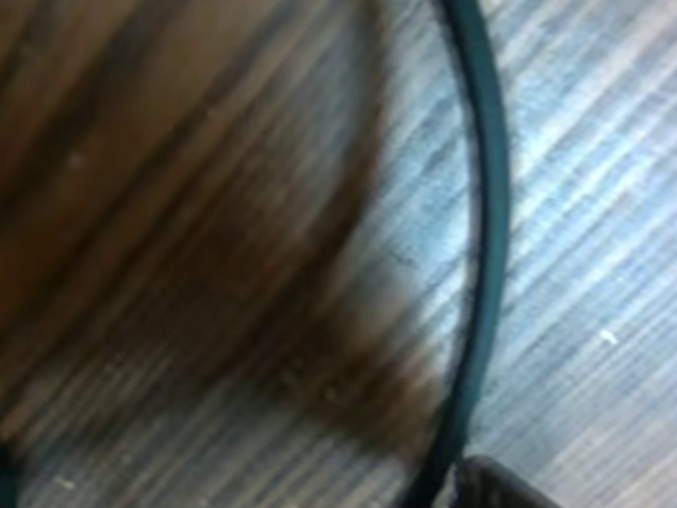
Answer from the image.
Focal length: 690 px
Find the real distance, not the image one, between the spot at (98, 1) and the spot at (557, 98).
A) 18.3 cm B) 9.9 cm C) 5.3 cm
C) 5.3 cm
If you measured from the camera, would the spot at (32, 464) or the spot at (98, 1) be closer?
A) the spot at (32, 464) B) the spot at (98, 1)
B) the spot at (98, 1)
How far away does the spot at (557, 98) sit from the point where this was shot?
A) 8.4 cm B) 14.5 cm C) 4.9 cm D) 2.9 cm
A) 8.4 cm
Can you tell how far the spot at (70, 154) is from the camera?
A) 3.4 cm B) 7.3 cm C) 15.6 cm
B) 7.3 cm
Could you estimate how far the spot at (167, 270) is from the camera?
A) 8.3 cm B) 17.5 cm
A) 8.3 cm
Find the distance between the spot at (566, 32) and the camera.
A) 3.8 cm B) 17.0 cm C) 8.1 cm D) 35.7 cm
C) 8.1 cm
Taking 4.2 cm as the threshold, is the spot at (650, 81) beyond it from the camera?
A) Yes B) No
A) Yes
Estimate how far the spot at (566, 32) lies from the spot at (32, 464) in the physical scene.
A) 26.3 cm B) 8.8 cm C) 12.7 cm D) 18.3 cm
B) 8.8 cm
